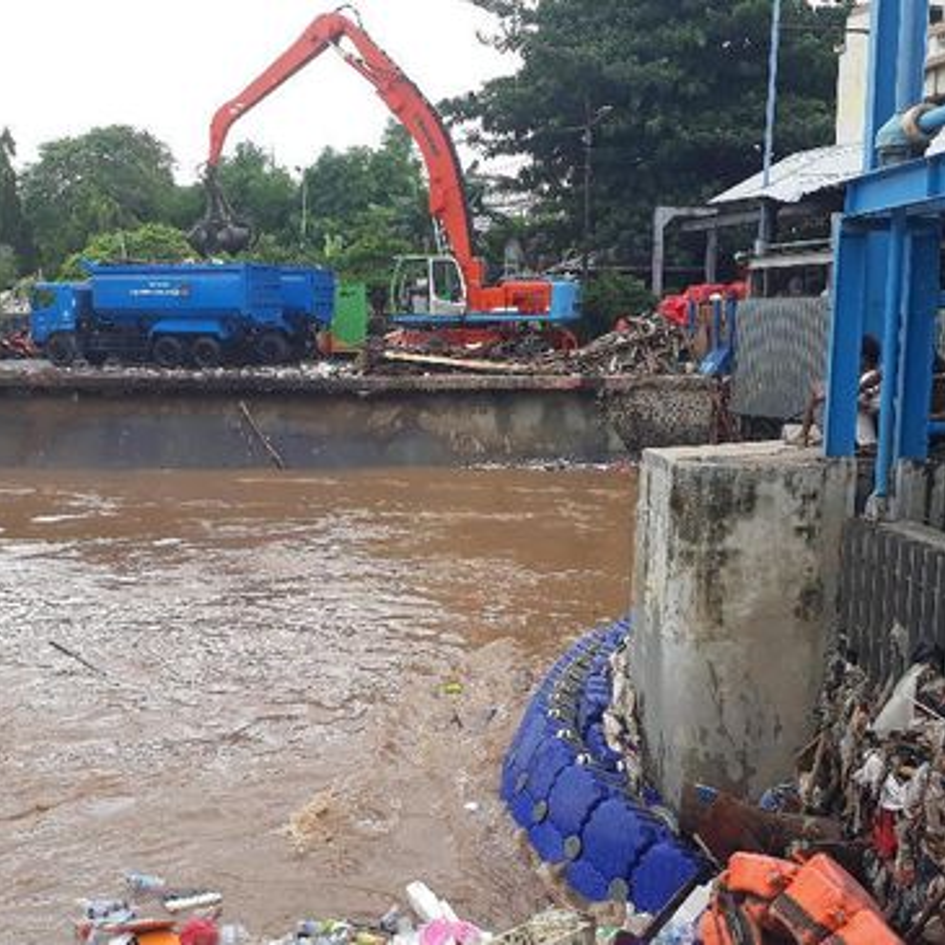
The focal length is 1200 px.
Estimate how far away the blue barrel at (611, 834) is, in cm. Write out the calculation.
Endpoints: (637, 809), (595, 870)
Physical span ≈ 31.5 cm
Apparent span = √((637 − 595)² + (870 − 809)²) = 74 px
Depth = focal length × physical span ÷ apparent span = 1200 × 31.5 ÷ 74 = 510.8 cm
